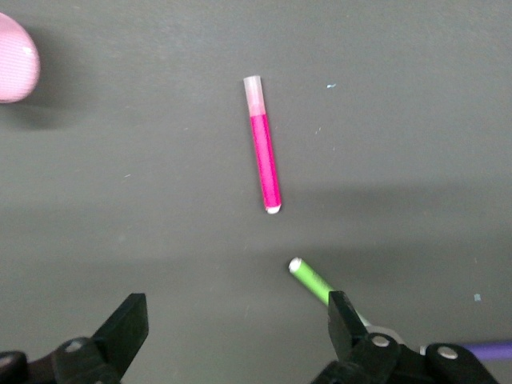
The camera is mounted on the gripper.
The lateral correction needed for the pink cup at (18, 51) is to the left.
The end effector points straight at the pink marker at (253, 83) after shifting 0.5 cm right and 15.5 cm up.
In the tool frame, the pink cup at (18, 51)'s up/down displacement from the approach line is 17.9 cm up.
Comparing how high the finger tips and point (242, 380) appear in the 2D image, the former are higher.
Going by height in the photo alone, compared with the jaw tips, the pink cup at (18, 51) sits higher.
